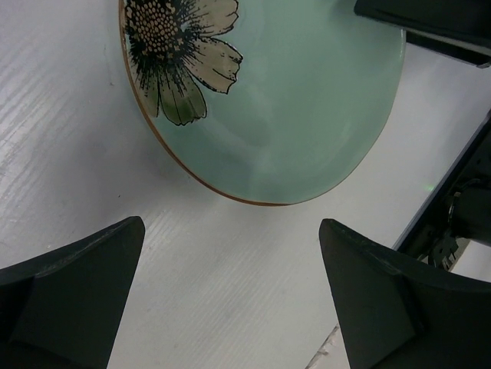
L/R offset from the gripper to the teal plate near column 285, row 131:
34mm to the right.
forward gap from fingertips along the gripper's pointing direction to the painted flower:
79mm.
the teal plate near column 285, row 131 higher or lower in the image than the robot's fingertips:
Higher.
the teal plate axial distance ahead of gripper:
78mm.
